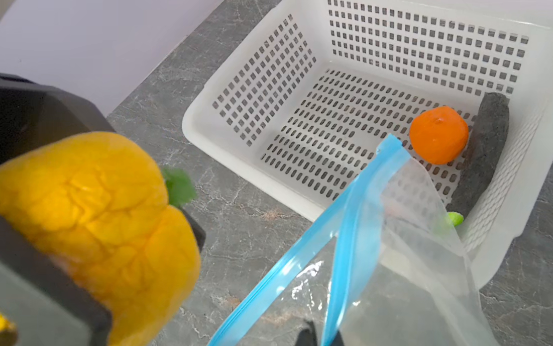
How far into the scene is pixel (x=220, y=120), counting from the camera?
43 cm, roughly.
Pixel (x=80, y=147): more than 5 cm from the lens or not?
yes
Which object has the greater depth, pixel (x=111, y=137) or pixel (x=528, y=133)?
I'd go with pixel (x=528, y=133).
